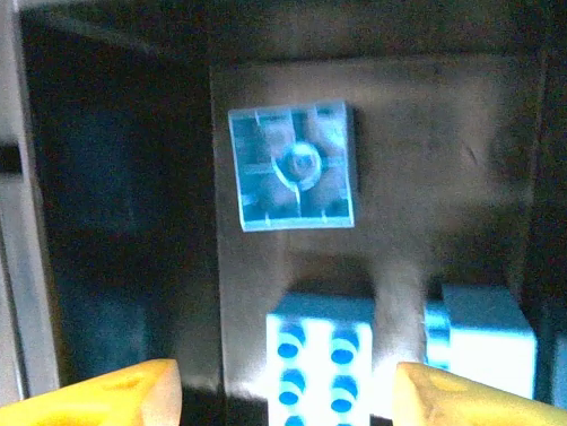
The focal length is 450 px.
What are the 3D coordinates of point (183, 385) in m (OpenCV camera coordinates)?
(-0.032, 0.055, 0.139)

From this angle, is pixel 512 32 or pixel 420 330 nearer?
pixel 512 32

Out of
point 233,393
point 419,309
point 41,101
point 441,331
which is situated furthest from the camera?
point 233,393

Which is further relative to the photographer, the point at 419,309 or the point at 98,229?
the point at 419,309

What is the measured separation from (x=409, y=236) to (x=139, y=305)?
0.08m

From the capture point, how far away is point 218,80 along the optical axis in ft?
0.47

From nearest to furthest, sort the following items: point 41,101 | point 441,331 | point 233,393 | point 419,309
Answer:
1. point 41,101
2. point 441,331
3. point 419,309
4. point 233,393

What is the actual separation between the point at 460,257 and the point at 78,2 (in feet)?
0.39

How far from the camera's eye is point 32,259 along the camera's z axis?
0.09m

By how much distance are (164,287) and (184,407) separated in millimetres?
43

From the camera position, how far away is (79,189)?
0.10 meters

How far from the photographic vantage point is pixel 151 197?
0.12 meters

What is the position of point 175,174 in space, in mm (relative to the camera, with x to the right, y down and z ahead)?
(-31, -11, 130)

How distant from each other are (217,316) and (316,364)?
0.144ft

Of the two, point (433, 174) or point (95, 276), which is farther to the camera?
point (433, 174)

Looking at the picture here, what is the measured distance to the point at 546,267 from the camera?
11.8 cm

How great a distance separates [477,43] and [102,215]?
0.10 metres

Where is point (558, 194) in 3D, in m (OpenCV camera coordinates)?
(0.070, -0.005, 0.112)

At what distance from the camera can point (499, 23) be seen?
0.10 meters

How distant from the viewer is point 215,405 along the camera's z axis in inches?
6.29

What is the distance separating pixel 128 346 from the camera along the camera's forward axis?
0.370 ft

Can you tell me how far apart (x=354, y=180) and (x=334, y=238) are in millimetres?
23

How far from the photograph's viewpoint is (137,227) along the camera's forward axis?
0.375 ft
